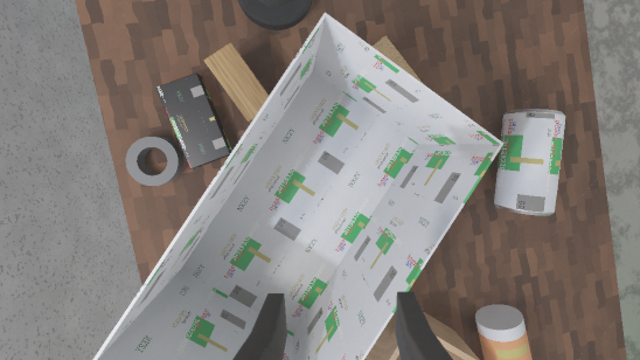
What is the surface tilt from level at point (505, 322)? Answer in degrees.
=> 90
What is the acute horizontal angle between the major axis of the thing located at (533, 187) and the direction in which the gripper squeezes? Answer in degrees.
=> 84
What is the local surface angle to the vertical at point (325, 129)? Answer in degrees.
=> 90
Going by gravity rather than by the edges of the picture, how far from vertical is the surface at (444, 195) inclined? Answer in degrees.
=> 0
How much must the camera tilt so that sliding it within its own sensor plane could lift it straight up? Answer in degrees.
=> 83
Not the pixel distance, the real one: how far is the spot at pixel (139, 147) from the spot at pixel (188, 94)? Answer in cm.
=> 8.0
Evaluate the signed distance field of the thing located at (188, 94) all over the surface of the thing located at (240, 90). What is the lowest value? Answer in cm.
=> 1.7
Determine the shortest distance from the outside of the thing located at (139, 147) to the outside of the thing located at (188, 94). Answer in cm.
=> 0.7
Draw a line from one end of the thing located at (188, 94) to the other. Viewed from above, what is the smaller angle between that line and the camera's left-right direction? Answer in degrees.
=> 69
